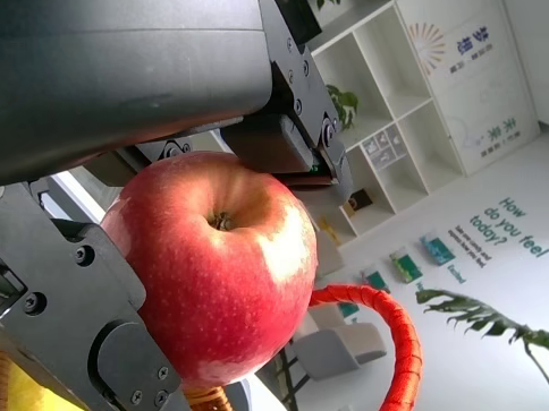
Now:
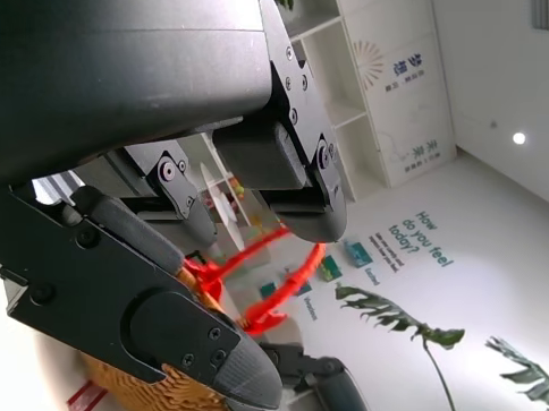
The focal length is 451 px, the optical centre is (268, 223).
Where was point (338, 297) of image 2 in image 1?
[420, 301]
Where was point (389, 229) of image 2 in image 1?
[470, 220]
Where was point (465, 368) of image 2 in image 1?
out of view
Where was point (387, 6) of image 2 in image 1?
out of view
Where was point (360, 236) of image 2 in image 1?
[437, 230]
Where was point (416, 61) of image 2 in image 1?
[482, 35]
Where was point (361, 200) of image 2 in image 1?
[434, 192]
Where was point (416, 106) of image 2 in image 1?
[487, 85]
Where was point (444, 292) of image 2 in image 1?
[542, 286]
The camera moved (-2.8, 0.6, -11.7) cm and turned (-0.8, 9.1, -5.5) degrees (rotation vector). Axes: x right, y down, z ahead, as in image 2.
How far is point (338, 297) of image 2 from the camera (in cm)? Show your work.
Same point in image 1: (420, 301)
Lens distortion: small
Corrected for the turn = (420, 301) rotated by (0.8, -9.1, 5.5) degrees = (336, 302)
Shift in y = 302 - 297 = 5 px, too small to triangulate
Depth by eye ≈ 230.2 cm
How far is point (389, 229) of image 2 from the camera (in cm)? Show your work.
Same point in image 1: (470, 220)
Lens distortion: small
Corrected for the turn = (470, 220) rotated by (0.8, -9.1, 5.5) degrees = (389, 229)
Shift in x = 389 - 389 = 0 px, too small to triangulate
Depth by eye ≈ 373.4 cm
